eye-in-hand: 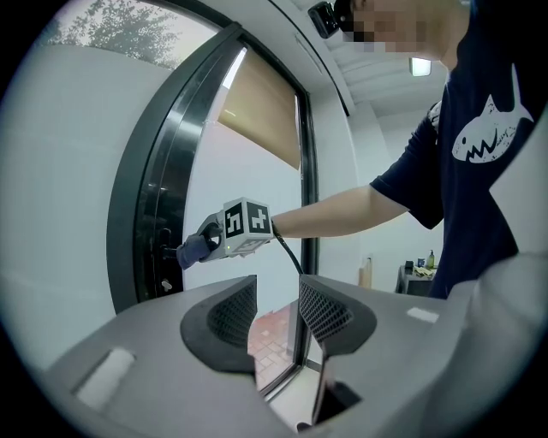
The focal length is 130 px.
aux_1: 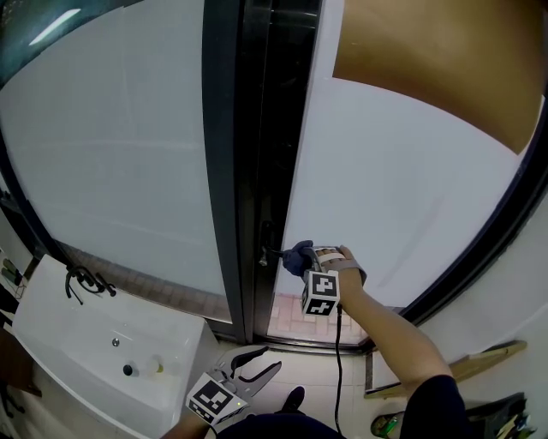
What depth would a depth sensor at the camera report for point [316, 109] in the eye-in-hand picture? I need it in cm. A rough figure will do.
88
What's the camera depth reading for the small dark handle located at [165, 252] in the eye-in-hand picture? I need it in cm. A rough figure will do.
27
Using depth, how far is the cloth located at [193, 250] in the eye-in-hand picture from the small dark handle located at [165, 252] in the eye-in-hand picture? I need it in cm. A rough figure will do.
12
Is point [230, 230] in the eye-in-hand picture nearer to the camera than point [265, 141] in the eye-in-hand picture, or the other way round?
point [230, 230] in the eye-in-hand picture
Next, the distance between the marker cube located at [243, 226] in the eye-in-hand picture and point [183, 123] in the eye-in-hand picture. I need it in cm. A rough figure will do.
41
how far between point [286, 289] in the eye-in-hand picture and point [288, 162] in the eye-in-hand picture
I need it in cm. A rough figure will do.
74
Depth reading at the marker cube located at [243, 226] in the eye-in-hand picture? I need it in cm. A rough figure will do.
18
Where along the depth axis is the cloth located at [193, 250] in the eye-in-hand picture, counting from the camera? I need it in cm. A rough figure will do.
23
